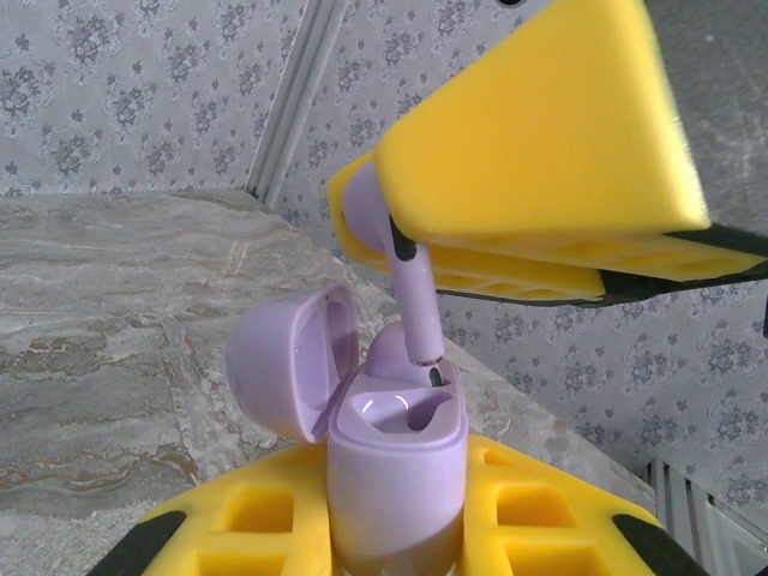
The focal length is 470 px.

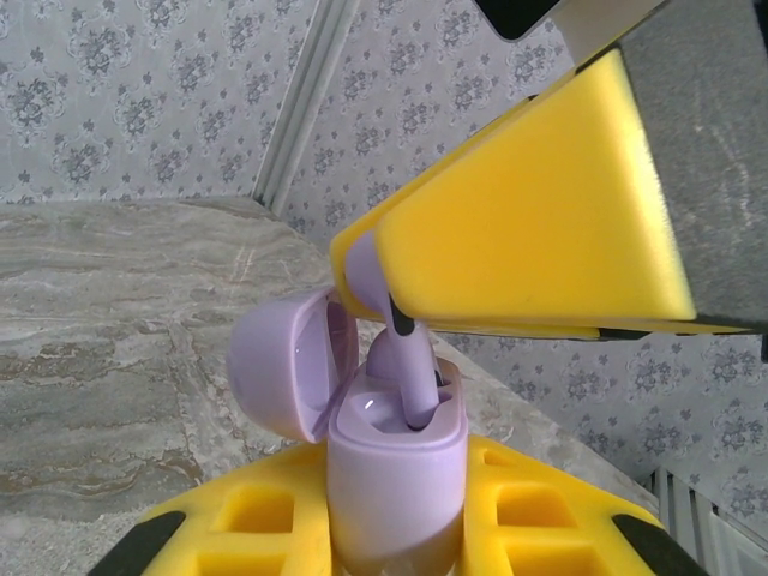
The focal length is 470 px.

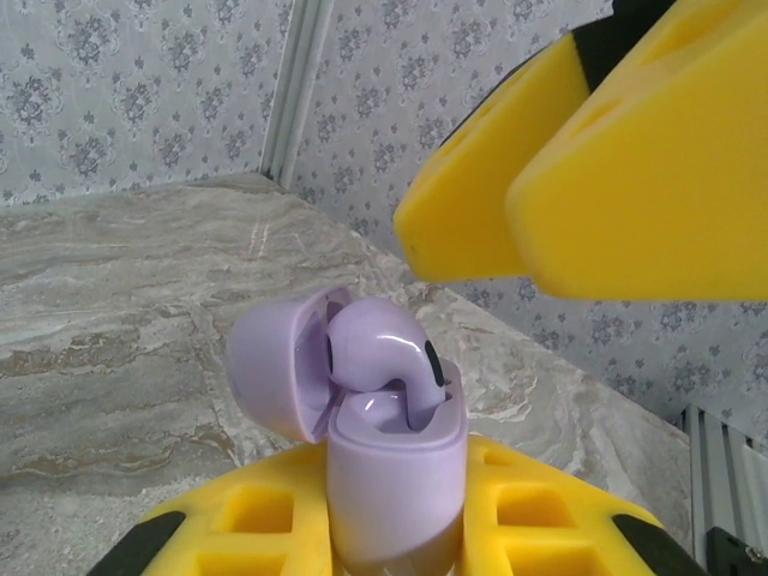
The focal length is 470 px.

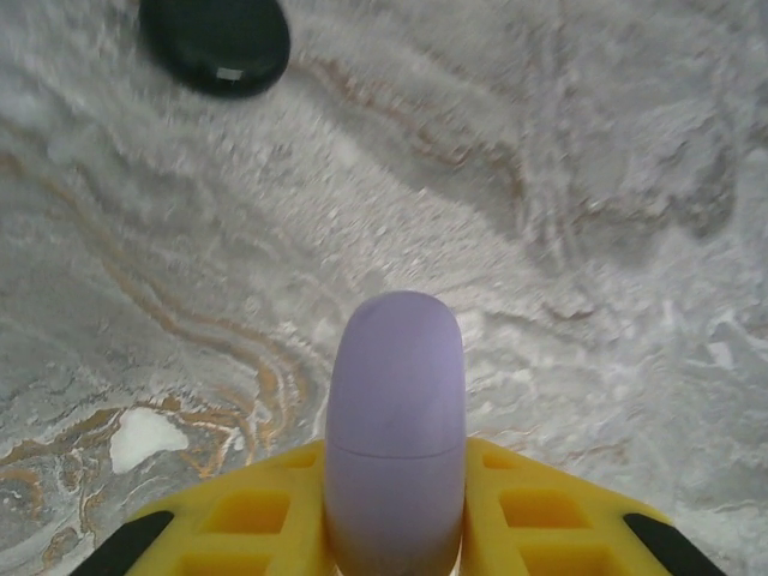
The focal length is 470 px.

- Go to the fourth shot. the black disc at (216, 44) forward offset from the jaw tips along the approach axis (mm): 103
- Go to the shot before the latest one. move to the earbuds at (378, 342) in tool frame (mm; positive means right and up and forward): -3, 32, -6
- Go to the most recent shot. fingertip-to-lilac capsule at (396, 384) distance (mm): 34
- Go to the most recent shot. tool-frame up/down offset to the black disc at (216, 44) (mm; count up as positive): 78
